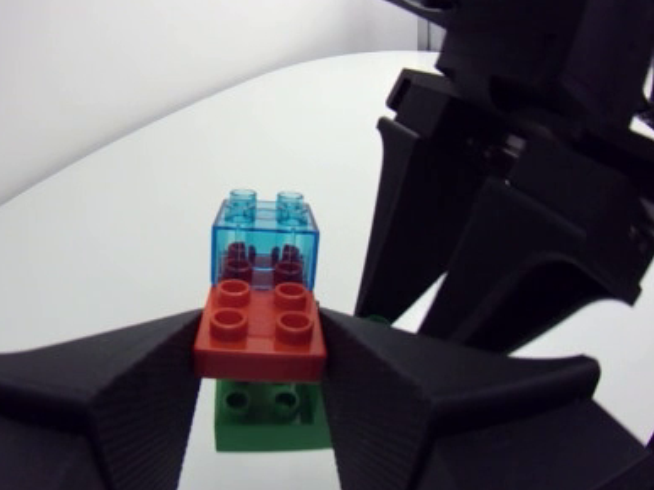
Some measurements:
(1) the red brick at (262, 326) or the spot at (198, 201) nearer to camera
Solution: The red brick at (262, 326) is closest.
